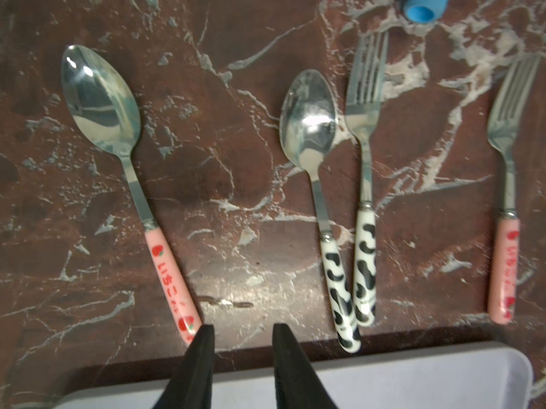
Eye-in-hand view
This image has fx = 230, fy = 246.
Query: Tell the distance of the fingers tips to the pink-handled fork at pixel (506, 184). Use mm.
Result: 210 mm
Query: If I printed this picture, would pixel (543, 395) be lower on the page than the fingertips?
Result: yep
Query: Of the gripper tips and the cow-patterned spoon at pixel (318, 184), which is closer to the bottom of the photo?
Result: the gripper tips
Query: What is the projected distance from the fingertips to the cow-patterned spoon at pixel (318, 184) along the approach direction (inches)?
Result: 3.1 in
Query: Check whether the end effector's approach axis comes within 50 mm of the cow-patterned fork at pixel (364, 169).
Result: nope
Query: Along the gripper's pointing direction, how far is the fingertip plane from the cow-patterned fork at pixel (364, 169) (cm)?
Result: 8.3 cm
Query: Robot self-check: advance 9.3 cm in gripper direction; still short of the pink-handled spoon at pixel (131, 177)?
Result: nope
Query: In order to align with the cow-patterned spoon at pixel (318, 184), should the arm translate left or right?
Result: right
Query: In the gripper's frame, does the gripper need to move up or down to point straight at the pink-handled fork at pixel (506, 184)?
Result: up
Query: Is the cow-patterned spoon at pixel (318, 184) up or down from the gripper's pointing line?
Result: up
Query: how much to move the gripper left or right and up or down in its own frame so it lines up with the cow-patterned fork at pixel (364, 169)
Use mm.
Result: right 81 mm, up 38 mm
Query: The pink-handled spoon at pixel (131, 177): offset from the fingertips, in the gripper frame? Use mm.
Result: left 68 mm, up 38 mm, forward 70 mm
